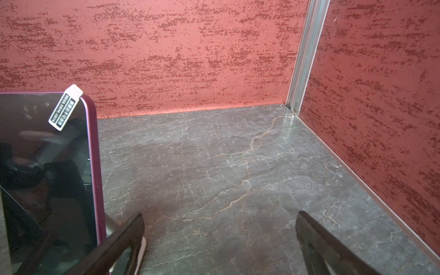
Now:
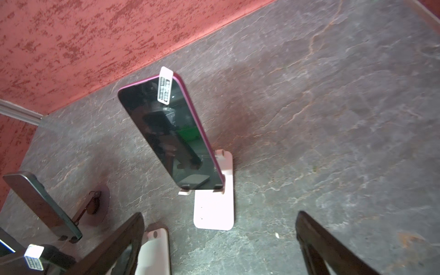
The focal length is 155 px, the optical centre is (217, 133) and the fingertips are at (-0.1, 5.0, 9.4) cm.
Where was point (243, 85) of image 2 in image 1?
[187, 160]
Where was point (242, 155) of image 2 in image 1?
[161, 246]
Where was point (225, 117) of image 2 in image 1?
[157, 190]
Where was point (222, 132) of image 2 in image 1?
[147, 208]
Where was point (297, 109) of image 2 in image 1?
[235, 196]
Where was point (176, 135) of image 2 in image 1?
[51, 181]
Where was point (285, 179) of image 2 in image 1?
out of view
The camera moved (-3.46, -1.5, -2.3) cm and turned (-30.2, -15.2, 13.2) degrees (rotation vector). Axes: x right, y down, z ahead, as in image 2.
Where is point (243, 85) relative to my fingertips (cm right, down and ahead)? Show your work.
In image 1: (187, 160)
Lens distortion: small
Without the rotation = (187, 160) rotated by (30.2, 15.2, -13.2) degrees = (226, 78)
Parallax in x = 226 - 243 = -17 px
Pixels from centre = 226 - 217 = 9 px
Depth = (focal length × move right - pixels from centre × move ahead) / parallax = (155 × (-3.46) - 9 × (-2.3)) / (-17) = (-536.3 - (-20.7)) / (-17) = -515.6 / (-17) = 30.3 cm
Right of the camera ≈ 5.0 cm
Down from the camera ≈ -8.8 cm
Offset = (right, down, depth) - fingertips = (5.0, -8.8, 30.3) - (-0.1, 5.0, 9.4) = (5.1, -13.8, 20.9) cm
Between the fingers? no
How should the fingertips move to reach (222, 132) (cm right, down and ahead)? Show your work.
In image 1: (147, 208)
Lens distortion: small, but non-square pixels can throw off triangulation
Depth ≈ 28.9 cm
Right of the camera = (x - centre x) × depth / focal length = (222 - 217) × 28.9 / 155 = 0.9 cm
Down from the camera = (y - centre y) × depth / focal length = (132 - 133) × 28.9 / 155 = -0.2 cm
Offset = (right, down, depth) - fingertips = (0.9, -0.2, 28.9) - (-0.1, 5.0, 9.4) = (1.0, -5.2, 19.5) cm
Between the fingers? no
